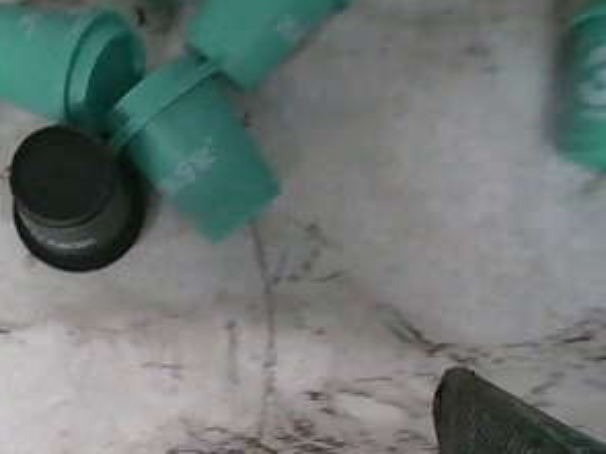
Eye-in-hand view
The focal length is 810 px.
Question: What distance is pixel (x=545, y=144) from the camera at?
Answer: About 24.0 centimeters

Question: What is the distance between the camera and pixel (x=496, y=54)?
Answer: About 24.4 centimeters

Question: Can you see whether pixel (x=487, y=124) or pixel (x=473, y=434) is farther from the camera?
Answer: Pixel (x=487, y=124)

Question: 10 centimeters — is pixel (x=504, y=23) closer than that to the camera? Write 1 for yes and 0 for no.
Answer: 0

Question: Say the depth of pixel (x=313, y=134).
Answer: About 23.7 centimeters

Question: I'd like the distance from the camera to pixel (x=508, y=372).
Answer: About 22.8 centimeters

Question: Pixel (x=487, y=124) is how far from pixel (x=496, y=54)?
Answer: About 2.1 centimeters

